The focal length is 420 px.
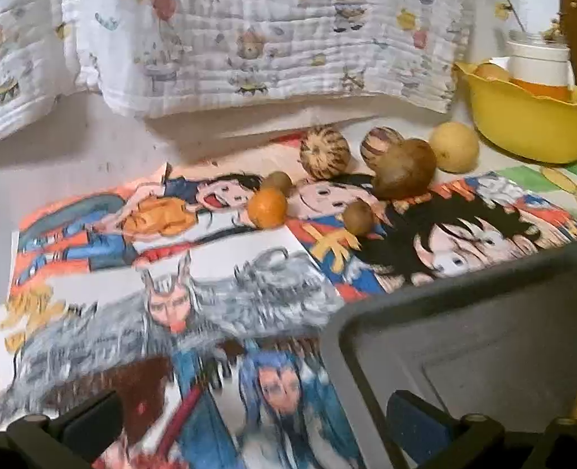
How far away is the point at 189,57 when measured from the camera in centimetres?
34.5

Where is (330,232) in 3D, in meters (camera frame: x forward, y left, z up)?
(0.337, -0.034, 0.002)

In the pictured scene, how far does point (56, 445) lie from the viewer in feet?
0.24

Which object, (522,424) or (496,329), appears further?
(496,329)

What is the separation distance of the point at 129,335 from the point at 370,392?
151 millimetres

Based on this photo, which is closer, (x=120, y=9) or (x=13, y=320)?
(x=13, y=320)

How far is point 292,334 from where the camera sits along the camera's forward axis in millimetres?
243

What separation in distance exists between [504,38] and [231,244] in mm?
545

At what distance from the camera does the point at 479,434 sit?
3.31 inches

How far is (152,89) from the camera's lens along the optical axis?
32.9 cm

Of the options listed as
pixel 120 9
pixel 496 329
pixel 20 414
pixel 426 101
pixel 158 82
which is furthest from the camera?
pixel 426 101

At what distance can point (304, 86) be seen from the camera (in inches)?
16.91

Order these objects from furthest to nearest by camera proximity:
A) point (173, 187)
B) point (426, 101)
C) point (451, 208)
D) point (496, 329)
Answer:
point (426, 101), point (173, 187), point (451, 208), point (496, 329)

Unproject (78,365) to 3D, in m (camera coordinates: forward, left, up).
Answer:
(0.214, 0.124, -0.075)

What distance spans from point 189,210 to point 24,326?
0.19 metres

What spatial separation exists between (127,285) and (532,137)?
1.519 ft

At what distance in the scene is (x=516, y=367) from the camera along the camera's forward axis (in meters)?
0.21

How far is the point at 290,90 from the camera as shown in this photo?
1.387 feet

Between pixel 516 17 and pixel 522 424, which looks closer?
pixel 522 424

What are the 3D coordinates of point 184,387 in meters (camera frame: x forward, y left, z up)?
(0.203, 0.055, -0.080)

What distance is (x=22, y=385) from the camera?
0.19 meters

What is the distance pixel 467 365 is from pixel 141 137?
0.37m

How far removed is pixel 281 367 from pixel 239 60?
0.990ft
